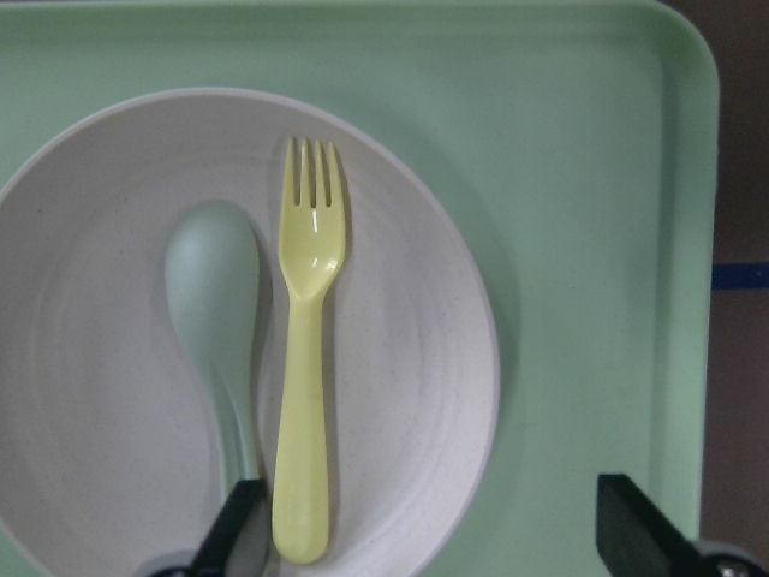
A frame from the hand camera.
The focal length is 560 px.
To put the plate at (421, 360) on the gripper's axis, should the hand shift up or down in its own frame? up
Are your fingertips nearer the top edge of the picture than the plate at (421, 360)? no
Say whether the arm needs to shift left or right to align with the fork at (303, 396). left
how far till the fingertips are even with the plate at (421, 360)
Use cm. 6.0
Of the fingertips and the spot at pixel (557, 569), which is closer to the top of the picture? the fingertips
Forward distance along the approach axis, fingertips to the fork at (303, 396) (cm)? 5.3
